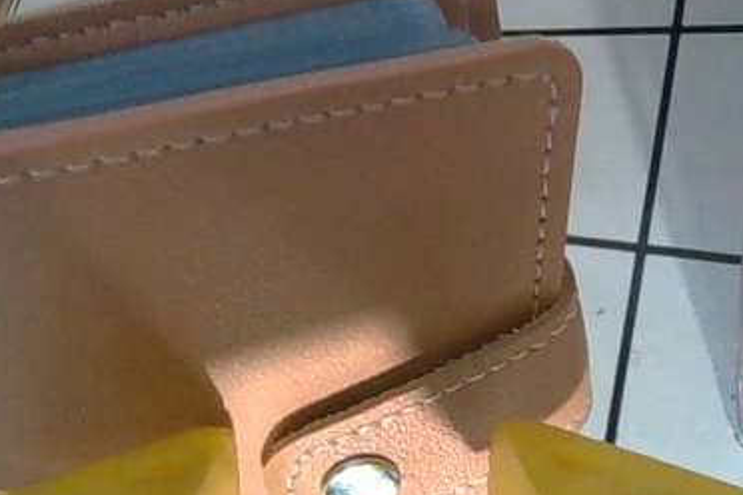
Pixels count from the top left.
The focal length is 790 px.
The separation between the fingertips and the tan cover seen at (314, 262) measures 2.9 centimetres.
